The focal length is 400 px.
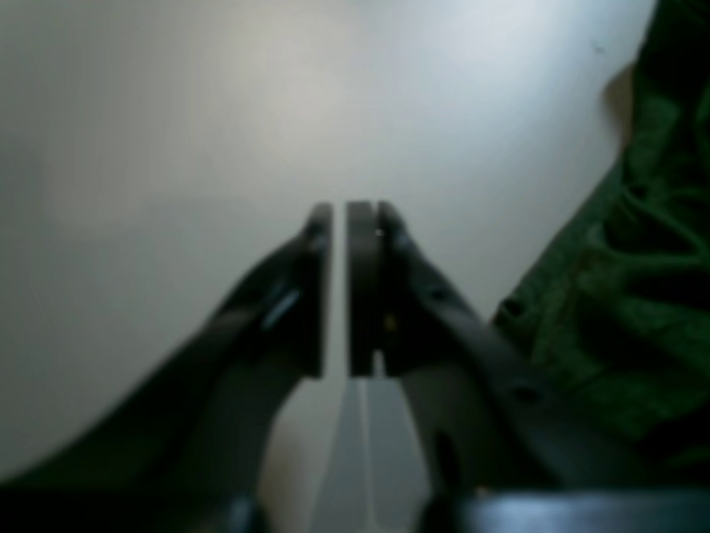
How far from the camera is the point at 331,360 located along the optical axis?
15.8 centimetres

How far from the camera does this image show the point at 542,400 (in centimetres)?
5.6

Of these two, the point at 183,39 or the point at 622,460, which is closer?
the point at 622,460

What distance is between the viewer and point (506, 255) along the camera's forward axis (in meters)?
0.167

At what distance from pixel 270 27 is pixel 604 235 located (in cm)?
17.5

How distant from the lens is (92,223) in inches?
6.75

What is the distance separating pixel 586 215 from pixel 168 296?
6.96 inches

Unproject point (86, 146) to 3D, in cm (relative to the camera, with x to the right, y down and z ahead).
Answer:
(-12.0, -5.4, 17.9)

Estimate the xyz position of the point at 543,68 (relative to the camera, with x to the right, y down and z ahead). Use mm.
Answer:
(86, -91, 184)

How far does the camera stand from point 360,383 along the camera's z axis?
156 mm

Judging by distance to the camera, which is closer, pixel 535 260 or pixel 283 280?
pixel 283 280

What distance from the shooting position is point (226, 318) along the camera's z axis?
0.072 metres

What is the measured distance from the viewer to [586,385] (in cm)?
14.1

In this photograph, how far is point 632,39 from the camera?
0.187 metres

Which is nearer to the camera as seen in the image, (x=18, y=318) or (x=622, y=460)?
(x=622, y=460)

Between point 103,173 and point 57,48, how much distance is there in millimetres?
71

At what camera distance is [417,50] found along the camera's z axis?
18.7 centimetres

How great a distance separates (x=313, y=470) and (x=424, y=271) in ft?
0.341

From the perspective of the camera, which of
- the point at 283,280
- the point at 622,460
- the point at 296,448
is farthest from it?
the point at 296,448

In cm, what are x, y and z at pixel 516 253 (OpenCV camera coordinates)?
(6.7, -0.5, 16.7)

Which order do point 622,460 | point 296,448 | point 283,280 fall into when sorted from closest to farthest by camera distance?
point 622,460, point 283,280, point 296,448

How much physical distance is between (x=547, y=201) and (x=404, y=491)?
0.427 ft
